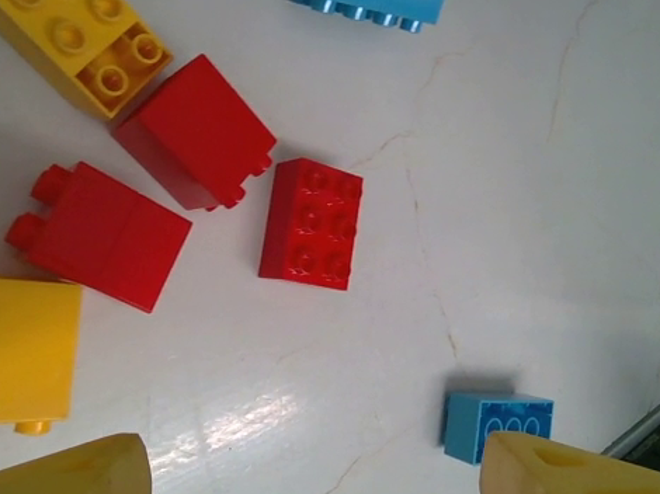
<question>Would nudging the red lego at 106,239 a little to the left in the camera's view make the gap between the red lego at 106,239 and the gripper larger or smaller?</question>
<answer>Larger.</answer>
<question>Of the right or left border of the picture, which does the red lego at 106,239 sit nearer to?</question>
<answer>Left.</answer>
